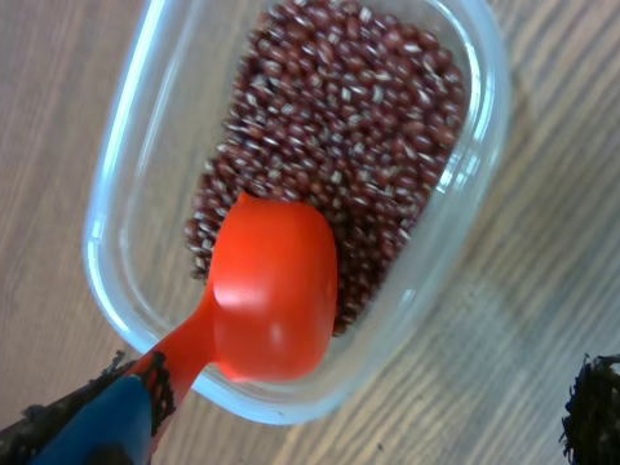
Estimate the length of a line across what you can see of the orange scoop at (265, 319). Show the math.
Physical size ≈ 4.7 cm
Edge pixels: (207, 283), (322, 355)
Size in pixels = √((322 − 207)² + (355 − 283)²) = 136 px
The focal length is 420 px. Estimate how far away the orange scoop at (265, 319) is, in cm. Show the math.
Distance from the camera = focal length × physical size / size in pixels = 420 × 4.7 / 136 = 14.5 cm
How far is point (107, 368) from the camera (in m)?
0.256
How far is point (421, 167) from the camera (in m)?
0.157
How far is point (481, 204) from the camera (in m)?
0.186
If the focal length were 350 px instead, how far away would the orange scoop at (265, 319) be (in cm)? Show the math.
Distance from the camera = focal length × physical size / size in pixels = 350 × 4.7 / 136 = 12.1 cm
